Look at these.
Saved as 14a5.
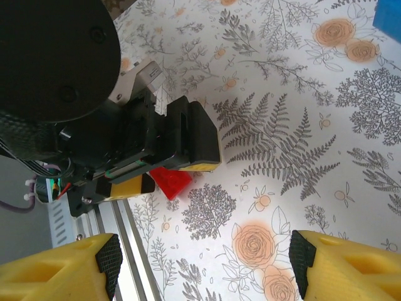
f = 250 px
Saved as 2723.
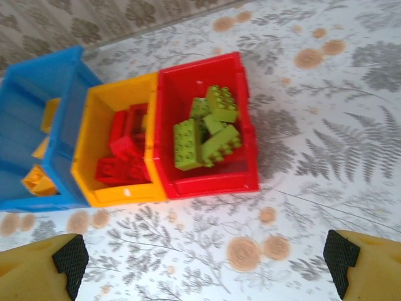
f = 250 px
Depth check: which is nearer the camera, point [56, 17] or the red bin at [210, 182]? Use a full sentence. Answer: Weighing point [56, 17] against the red bin at [210, 182] for camera distance, the nearer is the red bin at [210, 182].
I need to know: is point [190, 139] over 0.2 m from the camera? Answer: yep
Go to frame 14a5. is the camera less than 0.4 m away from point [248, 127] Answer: yep
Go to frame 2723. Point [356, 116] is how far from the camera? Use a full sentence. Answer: Along the camera's viewing axis, point [356, 116] is 0.324 m out.
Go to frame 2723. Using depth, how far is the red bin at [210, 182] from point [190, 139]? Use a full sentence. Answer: The red bin at [210, 182] and point [190, 139] sit about 0.063 m from each other.
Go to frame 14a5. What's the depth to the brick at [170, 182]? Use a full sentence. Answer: Along the camera's viewing axis, the brick at [170, 182] is 0.271 m out.
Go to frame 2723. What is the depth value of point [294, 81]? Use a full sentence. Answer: The camera is separated from point [294, 81] by 0.372 m.
